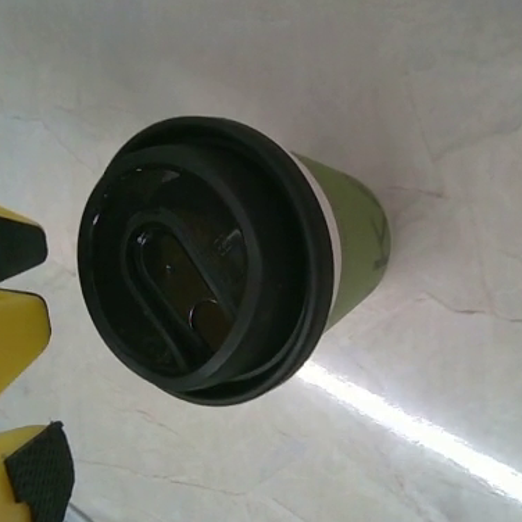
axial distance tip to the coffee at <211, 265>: 6.5 centimeters
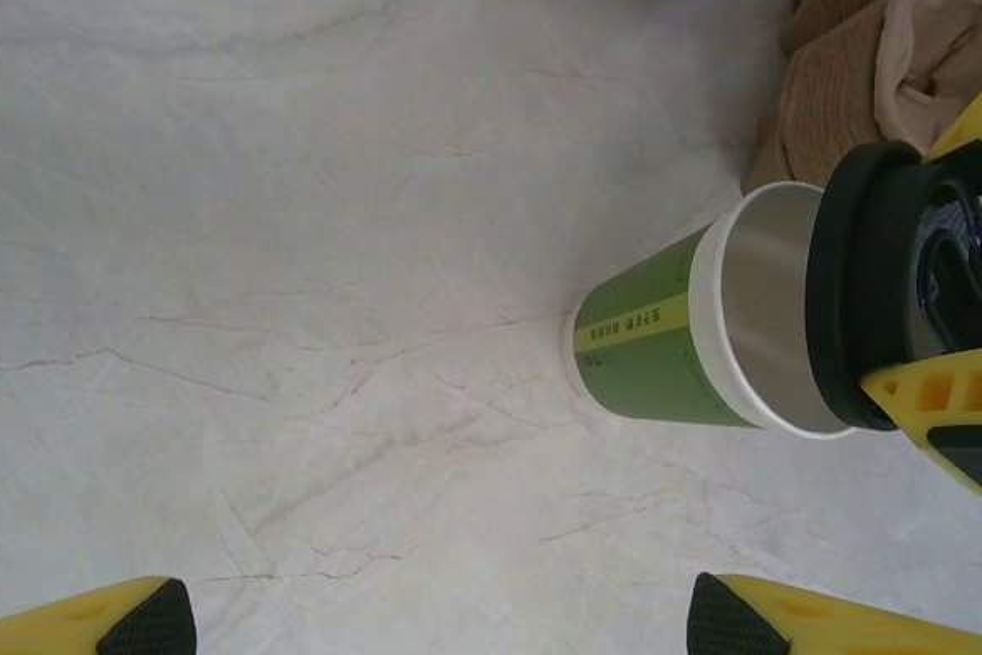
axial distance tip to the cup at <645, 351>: 15.7 centimeters
